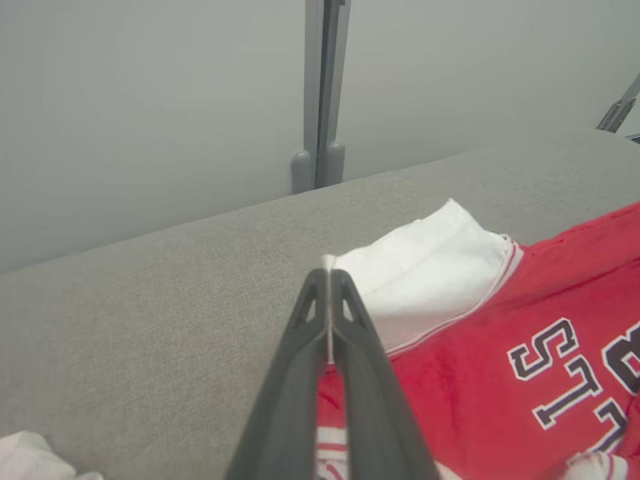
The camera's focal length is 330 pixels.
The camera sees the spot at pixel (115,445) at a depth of 17.4cm.
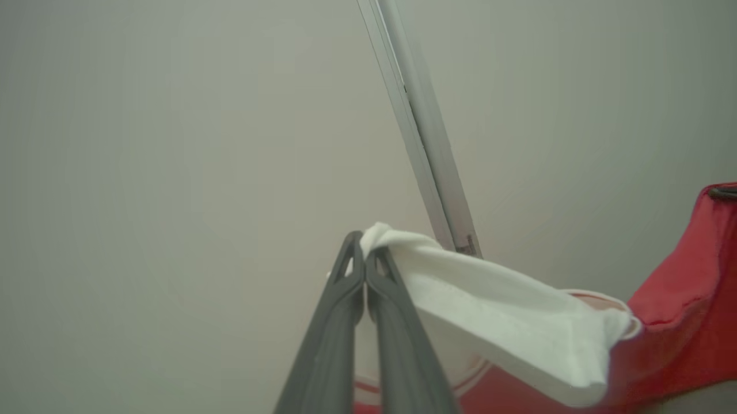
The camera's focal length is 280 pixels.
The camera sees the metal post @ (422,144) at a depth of 42.7cm.
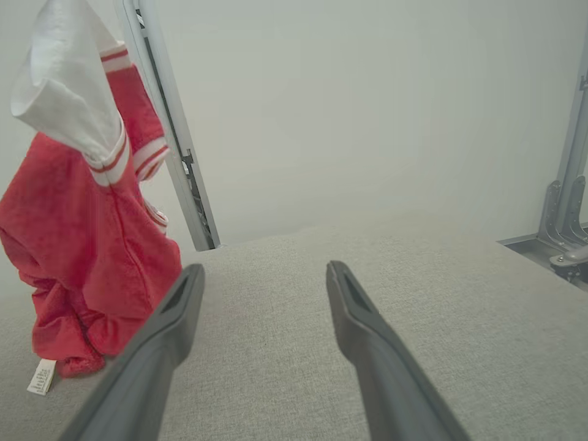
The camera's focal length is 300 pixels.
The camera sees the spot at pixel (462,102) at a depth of 75.8cm.
